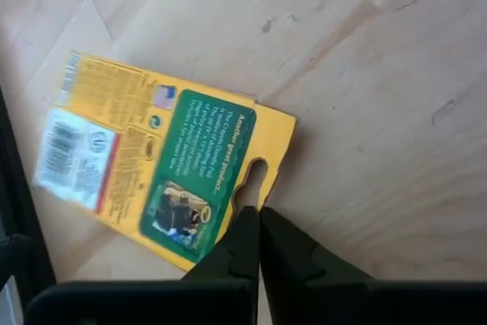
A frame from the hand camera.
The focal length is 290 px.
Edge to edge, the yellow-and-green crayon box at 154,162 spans 7.0cm.
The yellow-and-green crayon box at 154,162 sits 12.0cm from the camera.
